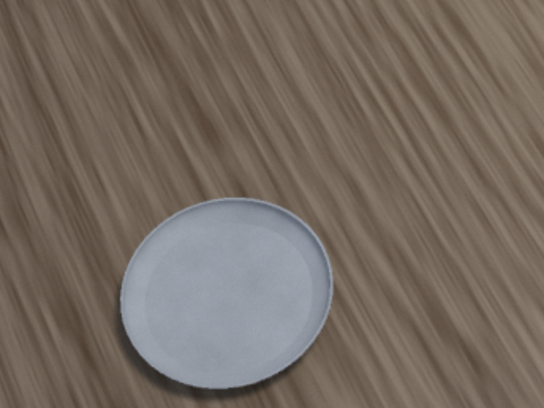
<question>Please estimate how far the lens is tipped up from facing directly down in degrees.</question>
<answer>32</answer>
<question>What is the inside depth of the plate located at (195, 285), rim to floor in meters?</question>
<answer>0.010</answer>
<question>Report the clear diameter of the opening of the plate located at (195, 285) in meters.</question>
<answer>0.146</answer>
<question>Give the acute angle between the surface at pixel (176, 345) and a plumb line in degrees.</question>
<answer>90</answer>
